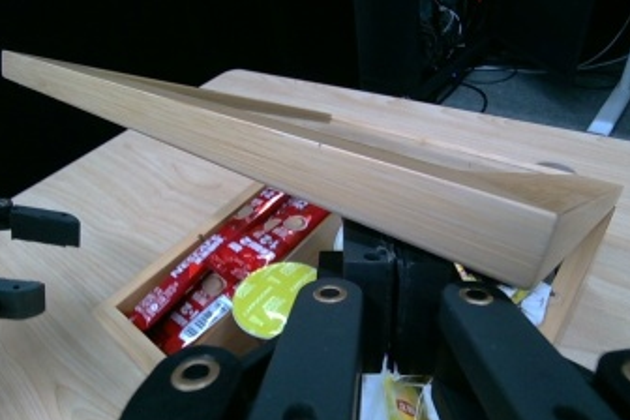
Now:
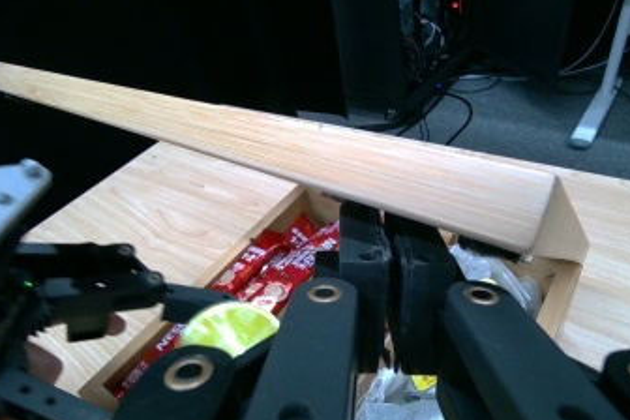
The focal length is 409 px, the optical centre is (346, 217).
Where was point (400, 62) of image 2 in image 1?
[416, 48]
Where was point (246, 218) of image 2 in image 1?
hidden
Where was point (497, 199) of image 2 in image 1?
moved
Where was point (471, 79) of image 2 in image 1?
[487, 70]
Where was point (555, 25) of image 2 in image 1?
[577, 15]
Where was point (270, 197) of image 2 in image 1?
hidden
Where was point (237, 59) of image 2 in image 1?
[253, 36]
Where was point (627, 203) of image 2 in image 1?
out of view
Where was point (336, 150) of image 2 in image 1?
moved
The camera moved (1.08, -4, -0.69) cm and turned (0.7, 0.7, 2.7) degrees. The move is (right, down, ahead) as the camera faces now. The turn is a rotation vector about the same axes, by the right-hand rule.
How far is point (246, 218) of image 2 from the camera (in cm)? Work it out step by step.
Same point in image 1: hidden, so can't triangulate
Depth by eye ≈ 46.3 cm
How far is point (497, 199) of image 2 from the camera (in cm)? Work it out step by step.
Same point in image 1: it moved, so can't triangulate
Depth by eye ≈ 6.8 cm
